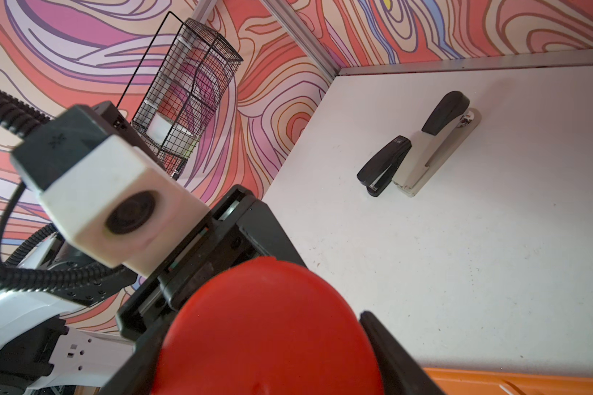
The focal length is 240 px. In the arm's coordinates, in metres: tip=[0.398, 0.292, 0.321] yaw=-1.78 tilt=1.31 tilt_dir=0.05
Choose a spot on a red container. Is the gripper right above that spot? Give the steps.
Red container: pixel (260, 335)
Going straight down, the gripper lands at: (274, 325)
Gap right in the picture ≈ 0.011 m, after correcting for the viewing angle (in raw pixels, the point is left of the landing spot)
Gap up in the picture ≈ -0.008 m
Picture right, in the arm's axes = (cos(yaw), sin(yaw)) = (cos(-1.78), sin(-1.78)) = (-0.208, -0.978)
Picture up, in the arm's axes = (-sin(yaw), cos(yaw)) = (0.978, -0.208)
Move = gap right × picture right + gap up × picture up = 0.011 × (-0.208, -0.978) + (-0.008) × (0.978, -0.208) = (-0.010, -0.009) m
Target = tip + move = (0.398, 0.292) + (-0.010, -0.009) = (0.388, 0.283) m
Length of the move = √((-0.010)² + (-0.009)²) = 0.013 m
Lined up (within 0.02 m)? 0.013 < 0.02, so yes
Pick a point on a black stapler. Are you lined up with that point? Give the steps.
Black stapler: pixel (384, 165)
Going straight down, the gripper lands at: (274, 325)
Gap right in the picture ≈ 0.012 m
Gap up in the picture ≈ 0.280 m
Picture right, in the arm's axes = (cos(yaw), sin(yaw)) = (cos(-1.78), sin(-1.78)) = (-0.208, -0.978)
Picture up, in the arm's axes = (-sin(yaw), cos(yaw)) = (0.978, -0.208)
Move = gap right × picture right + gap up × picture up = 0.012 × (-0.208, -0.978) + 0.280 × (0.978, -0.208) = (0.271, -0.070) m
Target = tip + move = (0.398, 0.292) + (0.271, -0.070) = (0.669, 0.222) m
Length of the move = √(0.271² + (-0.070)²) = 0.280 m
Lined up (within 0.02 m)? 0.280 ≥ 0.02, so no
